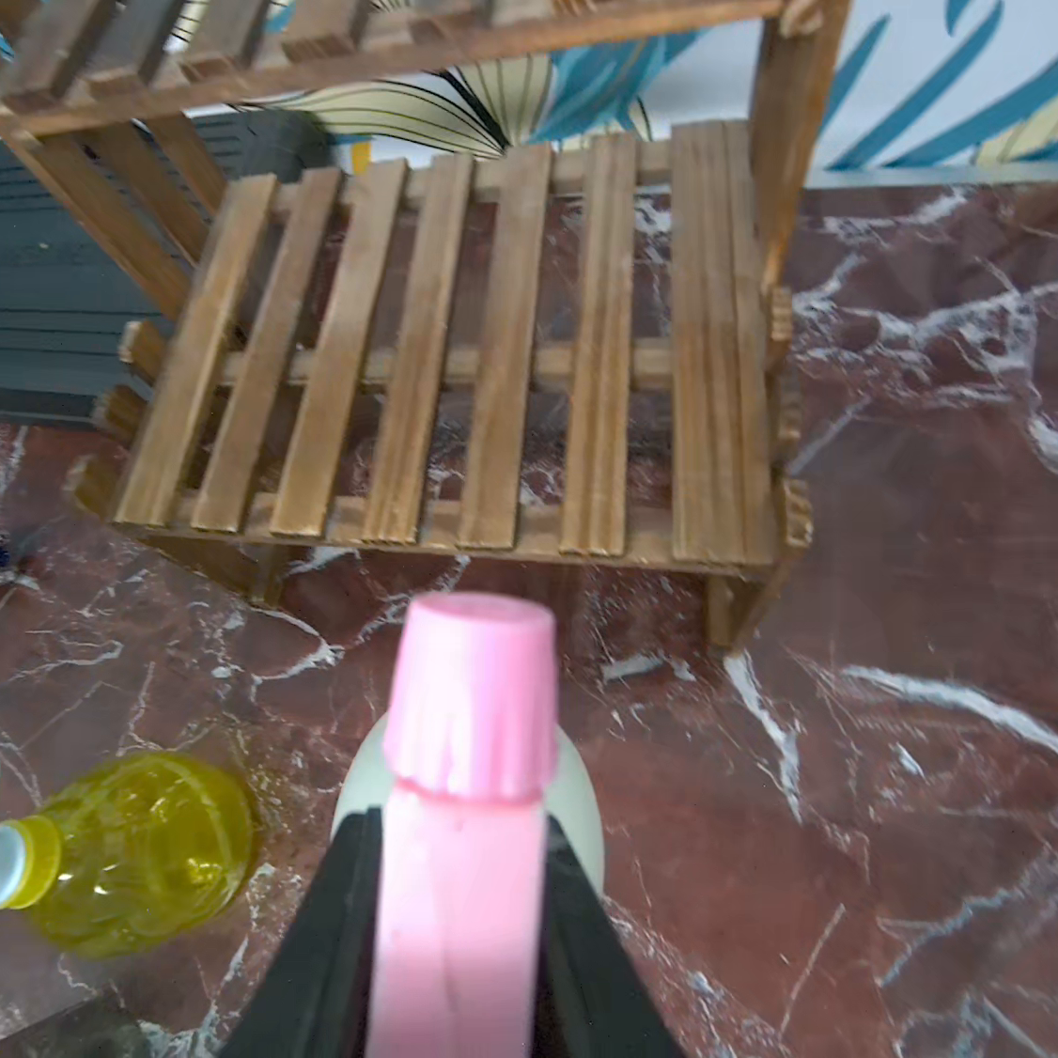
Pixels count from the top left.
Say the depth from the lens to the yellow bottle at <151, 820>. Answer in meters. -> About 0.318 m
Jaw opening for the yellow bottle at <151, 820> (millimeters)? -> About 117 mm
